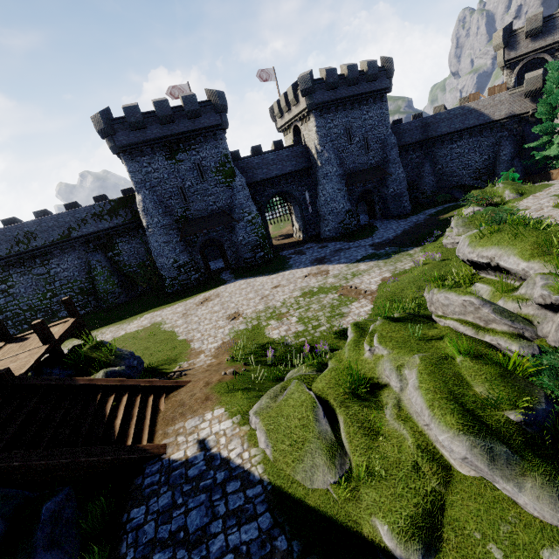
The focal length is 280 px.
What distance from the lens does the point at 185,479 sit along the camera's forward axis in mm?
6434

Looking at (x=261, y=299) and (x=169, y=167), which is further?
(x=169, y=167)

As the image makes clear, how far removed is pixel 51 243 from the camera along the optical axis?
90.3 ft

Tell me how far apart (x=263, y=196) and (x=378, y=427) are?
102 feet

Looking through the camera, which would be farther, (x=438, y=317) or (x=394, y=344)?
(x=438, y=317)

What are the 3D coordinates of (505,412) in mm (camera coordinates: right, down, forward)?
(4159, 2454, 5148)

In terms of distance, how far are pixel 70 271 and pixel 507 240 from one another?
3550 cm

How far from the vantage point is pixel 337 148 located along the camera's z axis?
105 ft

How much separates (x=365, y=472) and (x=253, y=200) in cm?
3164

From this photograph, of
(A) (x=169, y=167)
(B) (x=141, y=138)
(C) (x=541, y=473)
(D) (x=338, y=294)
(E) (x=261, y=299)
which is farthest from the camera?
(A) (x=169, y=167)

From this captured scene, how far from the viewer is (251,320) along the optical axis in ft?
57.9

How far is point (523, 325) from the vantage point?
23.4 feet

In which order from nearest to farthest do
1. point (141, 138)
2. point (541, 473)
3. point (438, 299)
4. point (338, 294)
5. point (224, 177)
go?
point (541, 473) < point (438, 299) < point (338, 294) < point (141, 138) < point (224, 177)

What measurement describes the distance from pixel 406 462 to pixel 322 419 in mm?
1828

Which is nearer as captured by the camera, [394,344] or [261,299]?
[394,344]

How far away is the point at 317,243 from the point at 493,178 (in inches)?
899

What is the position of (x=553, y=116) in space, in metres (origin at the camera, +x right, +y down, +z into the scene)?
(25.81, -15.35, 26.34)

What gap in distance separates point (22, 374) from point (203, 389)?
18.9 feet

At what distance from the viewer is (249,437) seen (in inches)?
279

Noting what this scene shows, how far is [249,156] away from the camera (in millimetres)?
35250

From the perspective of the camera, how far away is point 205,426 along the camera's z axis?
7824 millimetres

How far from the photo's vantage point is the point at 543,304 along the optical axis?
6.74 metres

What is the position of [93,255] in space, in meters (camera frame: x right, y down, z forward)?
(-19.39, -2.50, 29.06)
